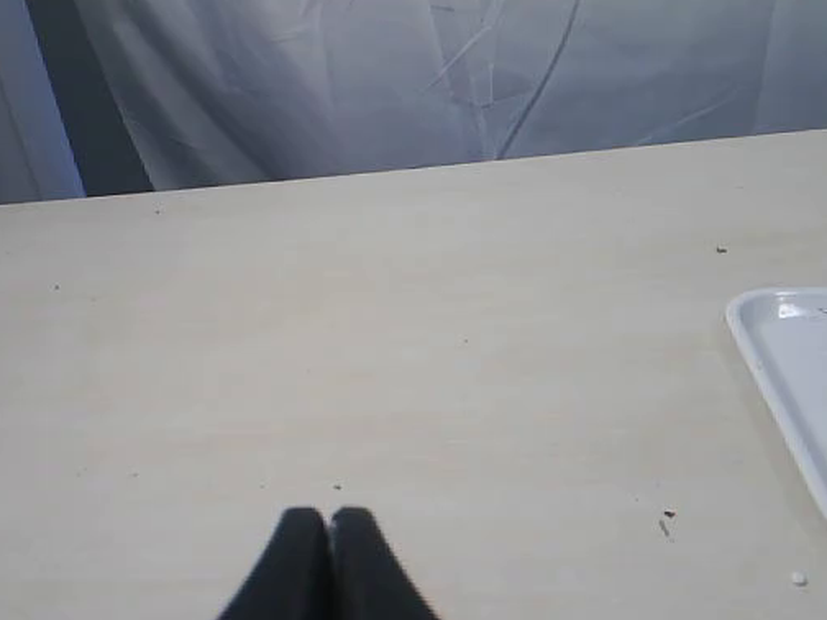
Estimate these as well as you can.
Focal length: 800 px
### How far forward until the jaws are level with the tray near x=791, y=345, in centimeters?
28.9

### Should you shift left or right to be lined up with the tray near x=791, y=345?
right

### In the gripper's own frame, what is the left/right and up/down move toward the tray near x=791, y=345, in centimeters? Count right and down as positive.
(23.8, 7.2)

